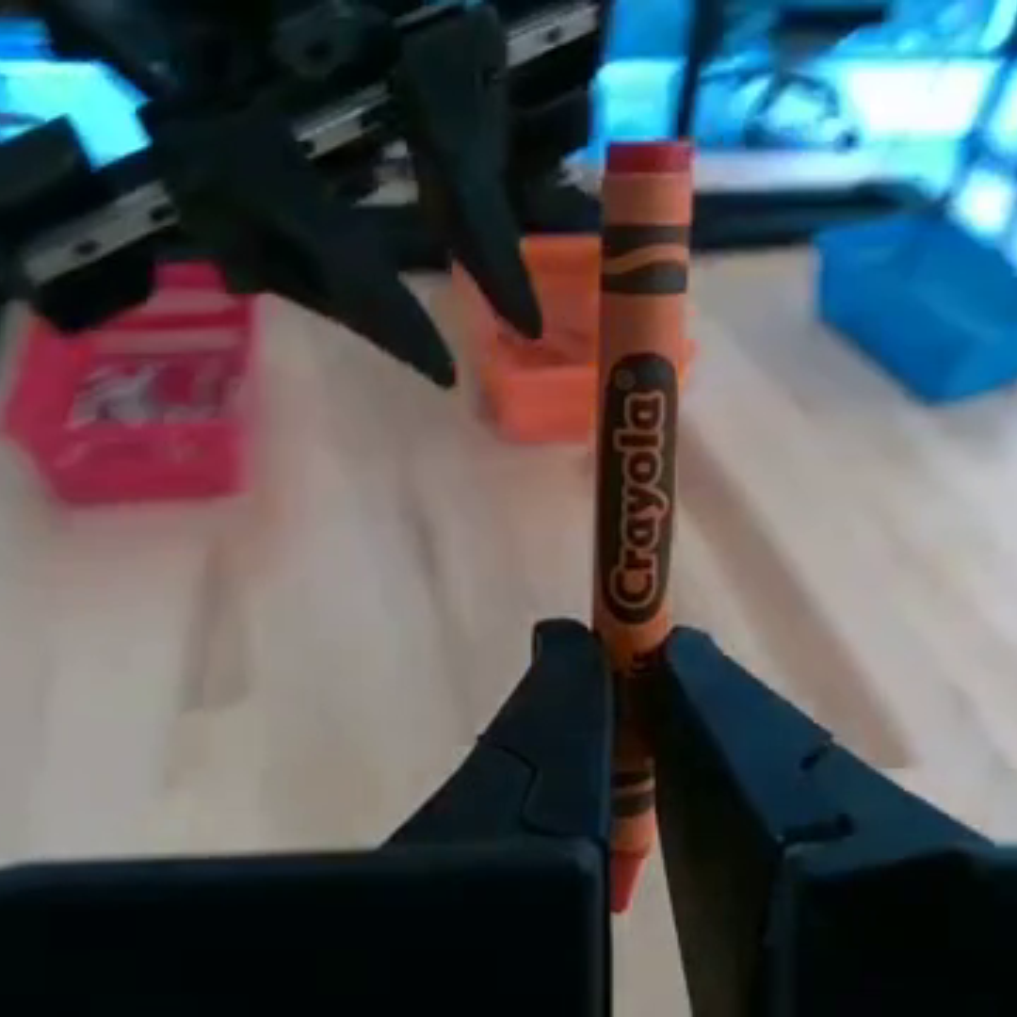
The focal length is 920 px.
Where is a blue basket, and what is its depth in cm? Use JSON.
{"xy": [902, 295], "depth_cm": 58.9}
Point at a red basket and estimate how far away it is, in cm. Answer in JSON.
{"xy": [131, 394], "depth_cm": 50.8}
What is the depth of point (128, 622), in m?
0.411
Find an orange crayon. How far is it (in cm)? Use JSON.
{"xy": [645, 193], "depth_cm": 8.3}
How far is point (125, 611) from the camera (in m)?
0.415
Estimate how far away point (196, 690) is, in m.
0.387
